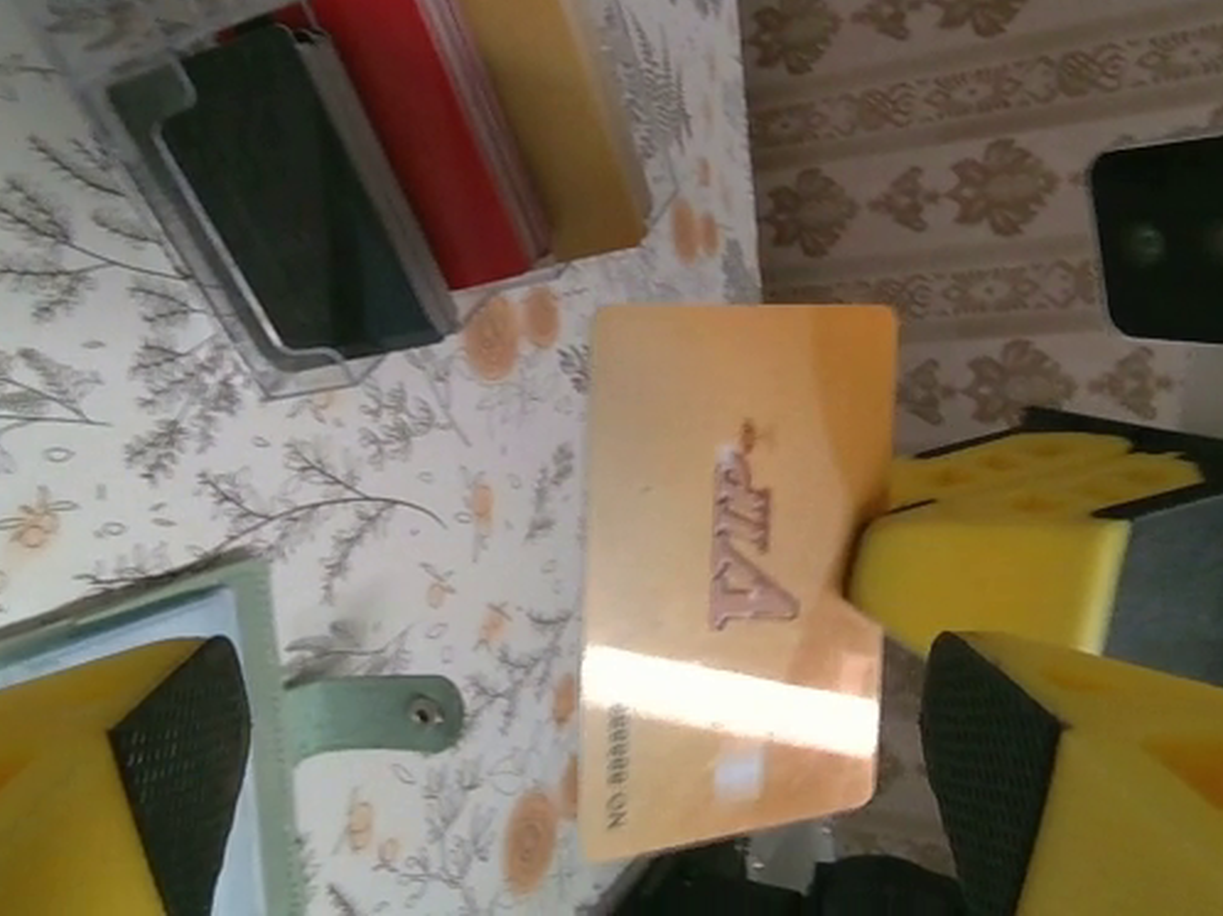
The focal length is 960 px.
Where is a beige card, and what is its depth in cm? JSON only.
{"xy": [740, 418], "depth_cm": 14.6}
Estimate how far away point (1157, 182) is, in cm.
18.9
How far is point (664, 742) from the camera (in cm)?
14.6
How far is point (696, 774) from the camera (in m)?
0.149
